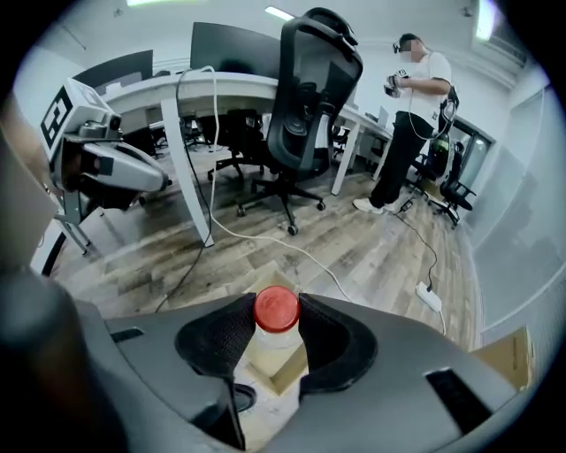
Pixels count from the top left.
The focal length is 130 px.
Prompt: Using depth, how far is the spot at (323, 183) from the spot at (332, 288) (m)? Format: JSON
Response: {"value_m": 1.141}

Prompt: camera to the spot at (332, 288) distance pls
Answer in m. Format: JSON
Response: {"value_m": 0.583}

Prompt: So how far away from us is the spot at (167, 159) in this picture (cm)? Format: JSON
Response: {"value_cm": 190.3}

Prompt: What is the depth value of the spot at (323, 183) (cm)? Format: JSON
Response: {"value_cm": 138.3}

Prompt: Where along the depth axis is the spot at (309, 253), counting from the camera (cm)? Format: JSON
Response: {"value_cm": 72.3}

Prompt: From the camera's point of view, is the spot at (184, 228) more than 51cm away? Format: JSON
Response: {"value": true}

